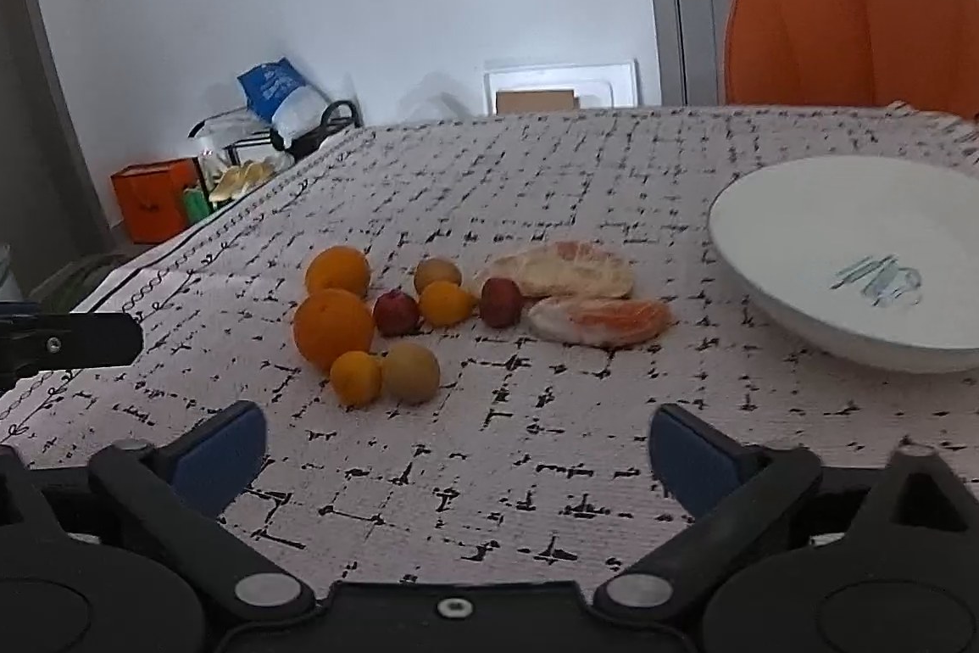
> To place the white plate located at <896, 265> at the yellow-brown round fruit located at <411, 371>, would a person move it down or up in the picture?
down
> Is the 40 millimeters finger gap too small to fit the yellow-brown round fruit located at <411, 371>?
no
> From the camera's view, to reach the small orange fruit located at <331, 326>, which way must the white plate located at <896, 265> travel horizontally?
left
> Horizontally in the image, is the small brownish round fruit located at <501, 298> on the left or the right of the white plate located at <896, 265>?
left
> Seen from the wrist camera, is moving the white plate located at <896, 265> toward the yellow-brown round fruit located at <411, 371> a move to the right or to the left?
left
